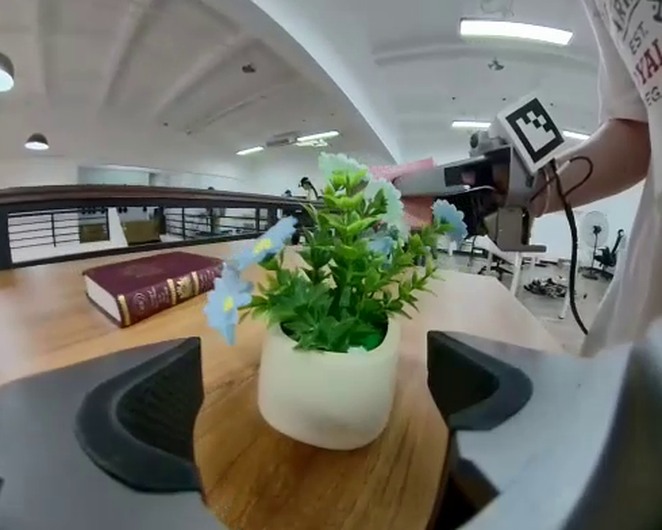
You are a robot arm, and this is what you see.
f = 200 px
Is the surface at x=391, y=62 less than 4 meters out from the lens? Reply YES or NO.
YES
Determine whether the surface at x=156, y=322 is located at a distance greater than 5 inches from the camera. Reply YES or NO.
YES
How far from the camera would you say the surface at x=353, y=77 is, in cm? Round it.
170 centimeters
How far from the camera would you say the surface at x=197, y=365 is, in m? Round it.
0.09 meters
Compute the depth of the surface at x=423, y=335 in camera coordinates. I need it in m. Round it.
0.24 meters
